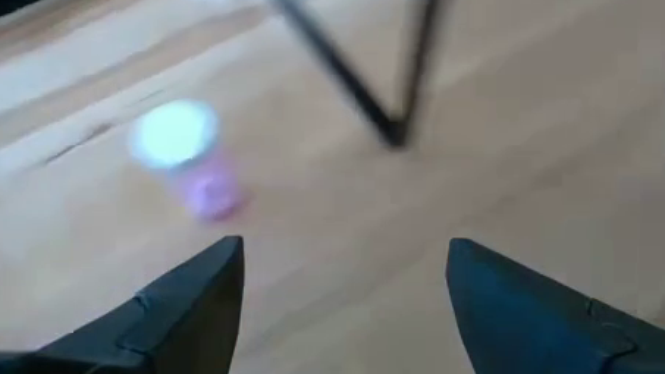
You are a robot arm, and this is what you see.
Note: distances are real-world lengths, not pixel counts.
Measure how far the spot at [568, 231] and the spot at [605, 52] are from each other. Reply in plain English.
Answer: Best guess: 10.6 centimetres.
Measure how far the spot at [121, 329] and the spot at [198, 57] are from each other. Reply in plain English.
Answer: Best guess: 23.0 centimetres.
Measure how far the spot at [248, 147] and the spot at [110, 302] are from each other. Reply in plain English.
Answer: Best guess: 9.8 centimetres.
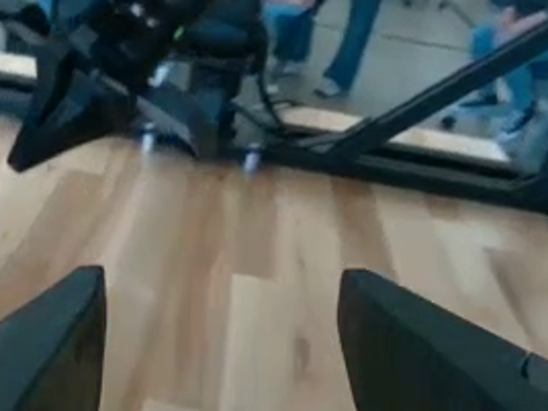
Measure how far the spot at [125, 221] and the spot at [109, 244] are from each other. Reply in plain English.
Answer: Best guess: 3.6 centimetres.
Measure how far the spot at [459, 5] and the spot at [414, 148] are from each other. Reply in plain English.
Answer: Best guess: 379.5 centimetres.
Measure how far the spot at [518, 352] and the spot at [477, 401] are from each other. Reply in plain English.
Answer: Best guess: 1.2 centimetres.
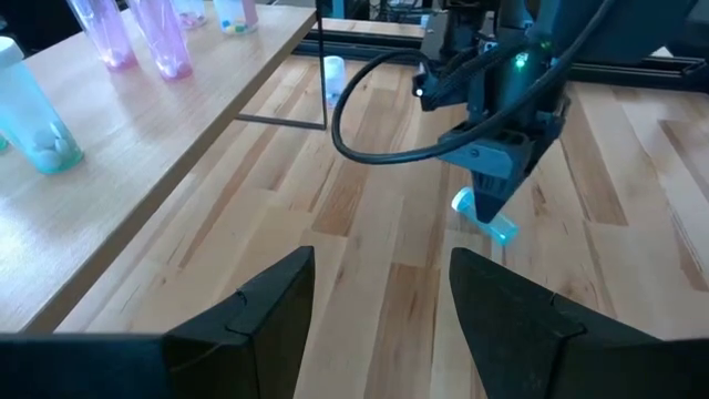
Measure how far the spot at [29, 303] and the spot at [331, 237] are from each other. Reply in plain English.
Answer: Best guess: 22.8 centimetres.
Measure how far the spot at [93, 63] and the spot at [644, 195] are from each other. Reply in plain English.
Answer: Best guess: 52.9 centimetres.
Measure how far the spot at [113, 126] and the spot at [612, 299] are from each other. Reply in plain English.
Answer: Best guess: 38.8 centimetres.
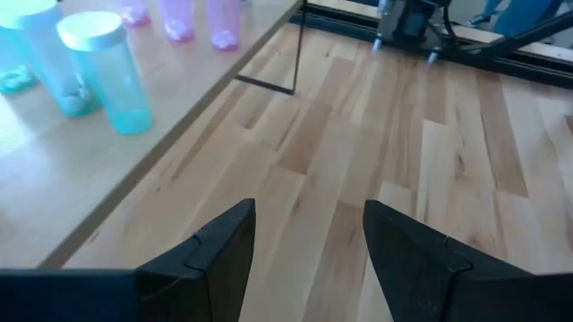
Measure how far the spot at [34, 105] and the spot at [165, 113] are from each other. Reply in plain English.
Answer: Best guess: 8.1 centimetres.
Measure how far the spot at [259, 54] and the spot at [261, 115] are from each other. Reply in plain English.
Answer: Best guess: 16.5 centimetres.
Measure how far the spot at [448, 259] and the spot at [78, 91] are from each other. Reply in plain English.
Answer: Best guess: 20.9 centimetres.
